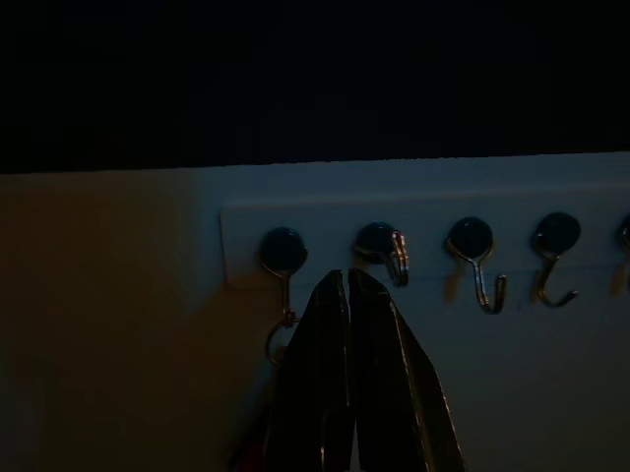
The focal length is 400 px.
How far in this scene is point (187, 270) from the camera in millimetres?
149

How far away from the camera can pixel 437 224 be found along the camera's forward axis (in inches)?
6.07

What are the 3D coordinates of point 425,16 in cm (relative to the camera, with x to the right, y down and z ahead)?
(4.0, -8.1, 14.2)

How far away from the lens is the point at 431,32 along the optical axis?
0.470 feet

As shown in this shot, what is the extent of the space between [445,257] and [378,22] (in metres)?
0.09

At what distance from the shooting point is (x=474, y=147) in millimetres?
153

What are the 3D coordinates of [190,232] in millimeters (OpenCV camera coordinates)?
(-46, -2, 147)

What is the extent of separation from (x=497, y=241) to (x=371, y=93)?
3.02 inches

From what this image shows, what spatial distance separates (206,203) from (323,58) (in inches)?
2.65

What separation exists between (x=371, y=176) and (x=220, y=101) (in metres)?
0.06

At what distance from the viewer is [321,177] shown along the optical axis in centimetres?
14.8

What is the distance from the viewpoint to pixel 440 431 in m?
0.06

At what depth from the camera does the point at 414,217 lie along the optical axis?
0.15m

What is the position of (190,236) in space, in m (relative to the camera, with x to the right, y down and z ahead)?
(-0.047, -0.001, 0.147)

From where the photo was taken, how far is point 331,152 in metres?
0.15

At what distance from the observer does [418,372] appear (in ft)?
0.24

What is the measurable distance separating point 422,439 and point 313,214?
9.7cm
